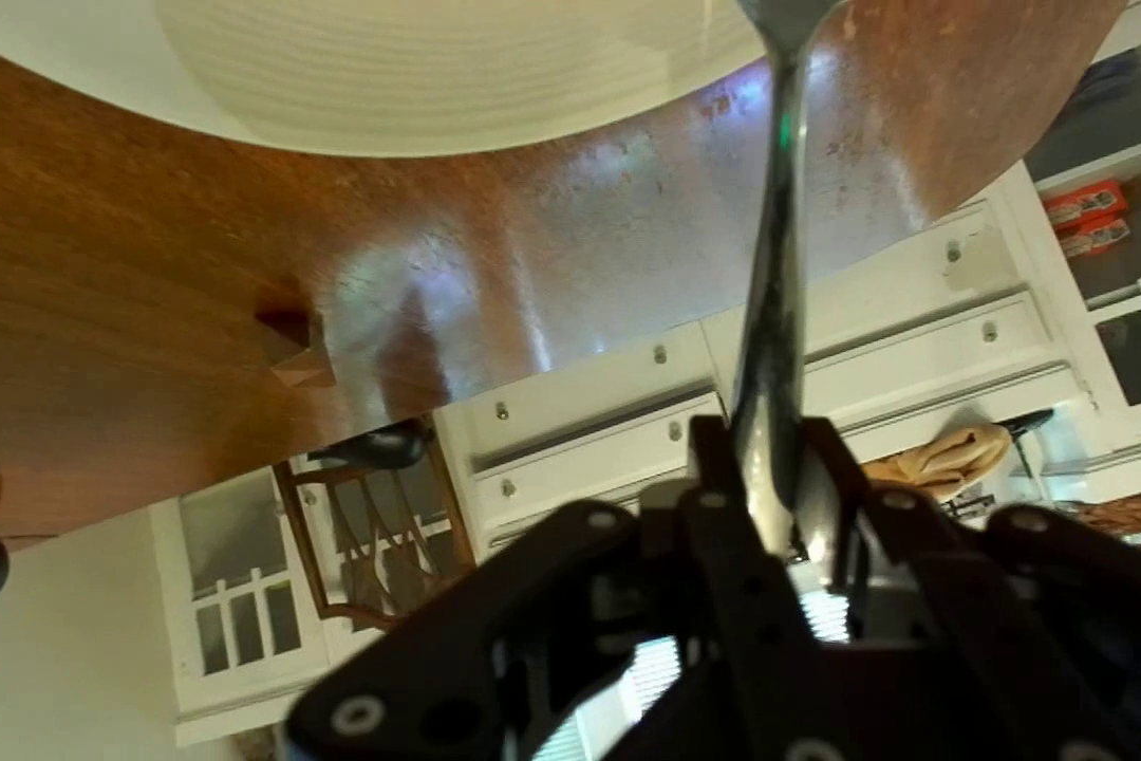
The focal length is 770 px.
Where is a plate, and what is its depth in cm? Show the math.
Location: (432, 85)
Edge pixels: (49, 78), (716, 78)
Size in pixels = 716 - 49 = 667 px
Physical size ≈ 15.3 cm
Depth = focal length · physical size / size in pixels = 770 · 15.3 / 667 = 17.7 cm
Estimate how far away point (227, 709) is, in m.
1.871
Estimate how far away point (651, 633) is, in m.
0.125
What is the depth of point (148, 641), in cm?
187.7
